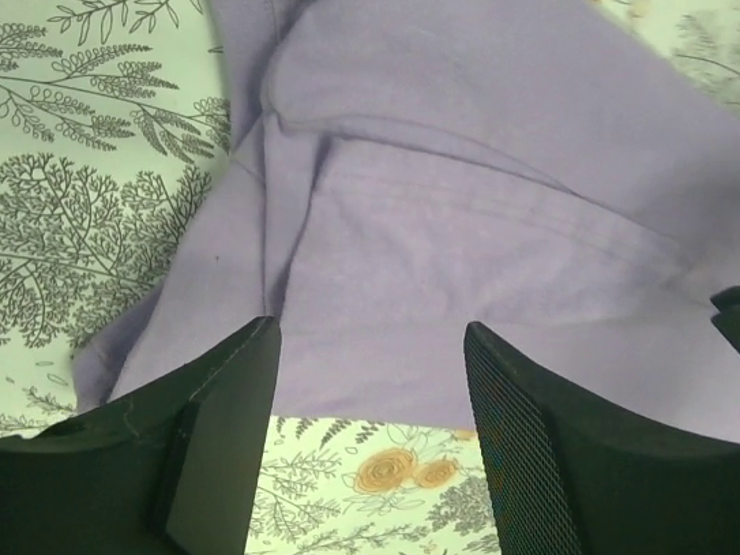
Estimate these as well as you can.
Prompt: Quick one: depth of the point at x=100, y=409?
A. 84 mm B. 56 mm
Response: A

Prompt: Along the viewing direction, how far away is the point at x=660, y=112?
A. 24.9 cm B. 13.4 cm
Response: A

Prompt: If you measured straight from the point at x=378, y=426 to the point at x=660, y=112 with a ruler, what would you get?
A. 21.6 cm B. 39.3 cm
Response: A

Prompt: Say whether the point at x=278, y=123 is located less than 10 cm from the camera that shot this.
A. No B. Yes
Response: A

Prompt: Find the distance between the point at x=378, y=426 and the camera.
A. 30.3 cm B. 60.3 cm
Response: A

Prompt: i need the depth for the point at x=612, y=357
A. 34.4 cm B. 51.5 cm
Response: A

